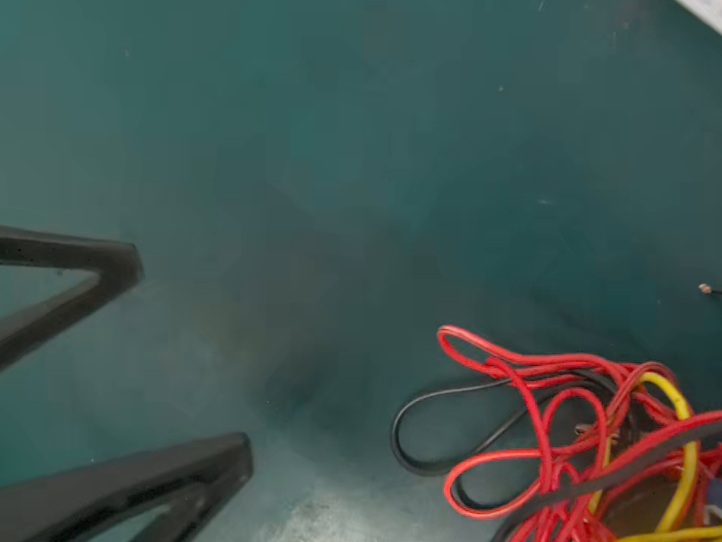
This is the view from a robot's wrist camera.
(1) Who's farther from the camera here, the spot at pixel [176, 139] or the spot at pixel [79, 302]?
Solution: The spot at pixel [176, 139].
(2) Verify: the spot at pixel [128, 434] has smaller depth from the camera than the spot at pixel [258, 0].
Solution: Yes.
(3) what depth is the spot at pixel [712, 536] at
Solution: 14.8 cm.
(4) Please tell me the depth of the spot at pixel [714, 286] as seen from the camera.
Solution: 20.5 cm.
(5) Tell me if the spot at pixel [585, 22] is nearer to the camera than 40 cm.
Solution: Yes.
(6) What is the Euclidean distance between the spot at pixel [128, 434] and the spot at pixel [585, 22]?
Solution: 30.5 cm.
